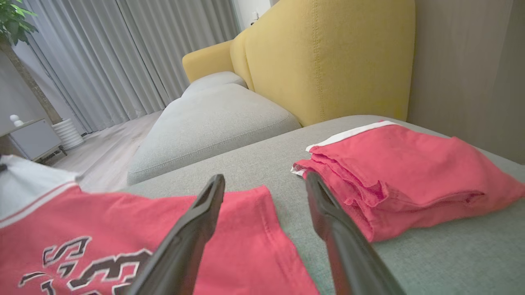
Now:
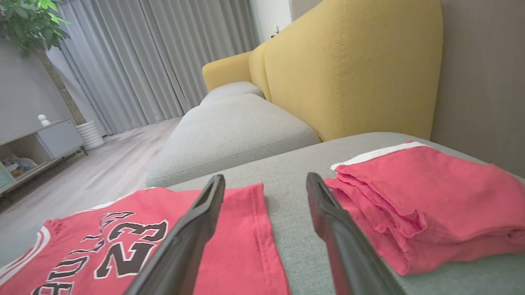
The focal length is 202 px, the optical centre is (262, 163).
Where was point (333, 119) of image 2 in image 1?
[313, 105]
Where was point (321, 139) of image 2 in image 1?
[302, 125]
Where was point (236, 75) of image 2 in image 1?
[218, 65]
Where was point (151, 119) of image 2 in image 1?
[131, 114]
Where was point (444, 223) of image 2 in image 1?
[406, 192]
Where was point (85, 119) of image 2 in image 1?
[62, 118]
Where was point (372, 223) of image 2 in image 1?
[341, 197]
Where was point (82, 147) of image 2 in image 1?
[60, 147]
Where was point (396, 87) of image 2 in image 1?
[372, 71]
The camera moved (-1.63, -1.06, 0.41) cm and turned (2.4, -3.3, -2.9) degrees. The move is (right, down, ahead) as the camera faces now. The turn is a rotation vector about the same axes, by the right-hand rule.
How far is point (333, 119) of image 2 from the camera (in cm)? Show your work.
In image 1: (313, 105)
Lens distortion: small
Without the rotation = (313, 105) rotated by (-2.4, 3.3, 2.9) degrees = (328, 116)
Shift in x = 328 − 333 = -5 px, too small to triangulate
Depth by eye ≈ 57.1 cm
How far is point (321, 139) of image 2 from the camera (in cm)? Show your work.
In image 1: (302, 125)
Lens distortion: small
Without the rotation = (302, 125) rotated by (-2.4, 3.3, 2.9) degrees = (316, 136)
Shift in x = 316 − 321 = -5 px, too small to triangulate
Depth by eye ≈ 65.4 cm
